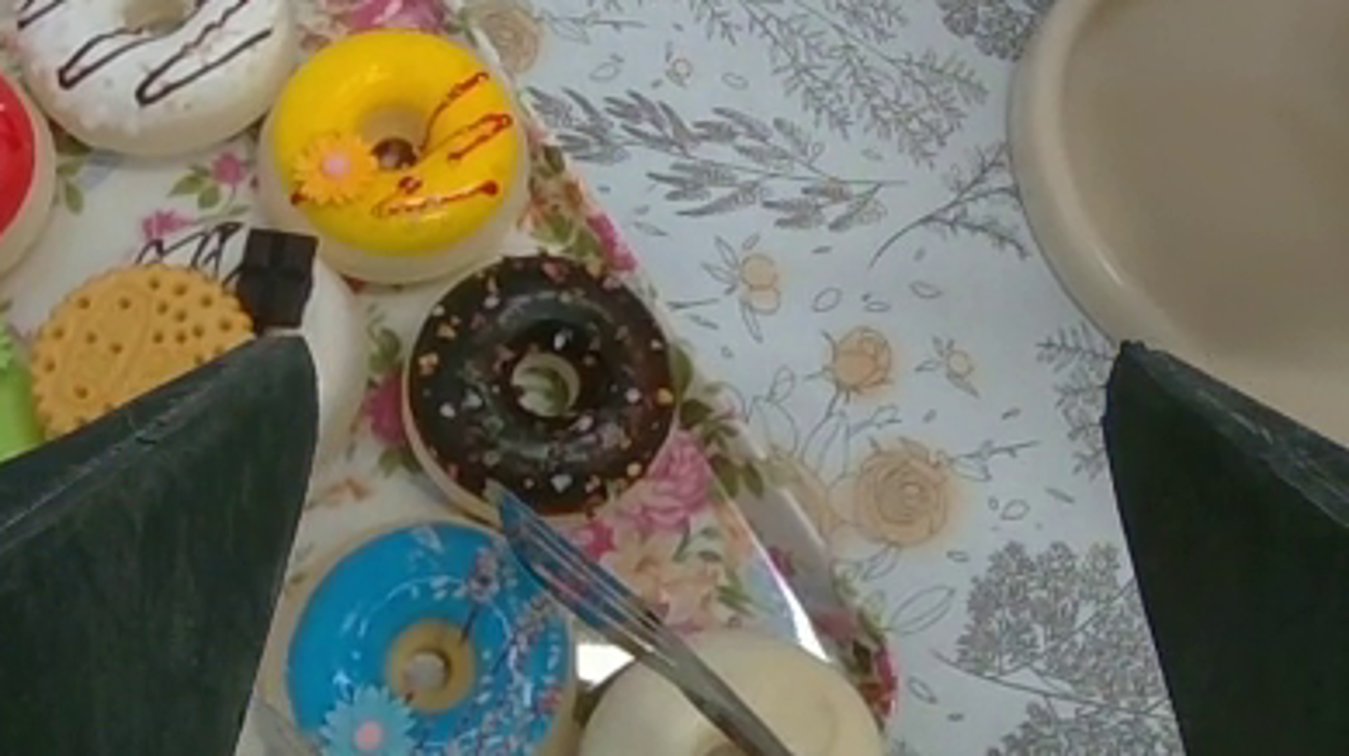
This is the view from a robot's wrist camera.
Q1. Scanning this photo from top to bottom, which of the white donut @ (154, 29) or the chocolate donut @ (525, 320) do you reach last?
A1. The chocolate donut

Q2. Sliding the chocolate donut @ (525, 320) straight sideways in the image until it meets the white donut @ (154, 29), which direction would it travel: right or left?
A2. Left

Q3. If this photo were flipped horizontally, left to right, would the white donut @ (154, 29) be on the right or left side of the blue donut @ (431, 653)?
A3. Right

